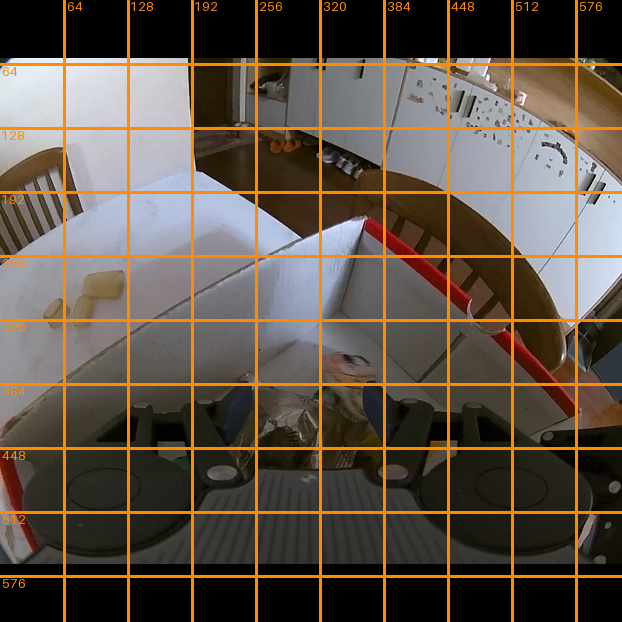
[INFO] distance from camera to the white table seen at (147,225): 33.6 cm
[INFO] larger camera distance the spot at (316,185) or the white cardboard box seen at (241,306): the spot at (316,185)
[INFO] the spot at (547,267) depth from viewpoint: 124.8 cm
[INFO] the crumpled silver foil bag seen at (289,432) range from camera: 15.8 cm
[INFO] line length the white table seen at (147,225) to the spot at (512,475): 42.3 cm
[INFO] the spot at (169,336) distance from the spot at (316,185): 200.7 cm
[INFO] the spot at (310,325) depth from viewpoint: 25.9 cm
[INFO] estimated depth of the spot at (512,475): 4.9 cm
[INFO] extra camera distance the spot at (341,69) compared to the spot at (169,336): 129.3 cm
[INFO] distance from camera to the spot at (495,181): 123.8 cm
